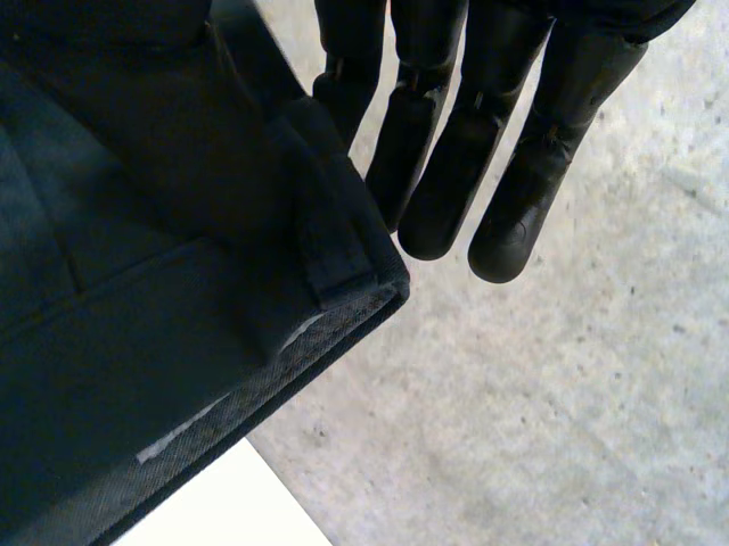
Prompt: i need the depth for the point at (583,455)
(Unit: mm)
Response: I'd estimate 471 millimetres.

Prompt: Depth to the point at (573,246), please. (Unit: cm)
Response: It's about 49.9 centimetres away.

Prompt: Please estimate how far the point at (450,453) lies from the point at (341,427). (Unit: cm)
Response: Around 13.1 centimetres.

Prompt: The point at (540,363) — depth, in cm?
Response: Estimated at 49.3 centimetres.

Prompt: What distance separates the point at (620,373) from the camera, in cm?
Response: Maybe 47.2 centimetres.

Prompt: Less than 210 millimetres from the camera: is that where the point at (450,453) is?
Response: No.

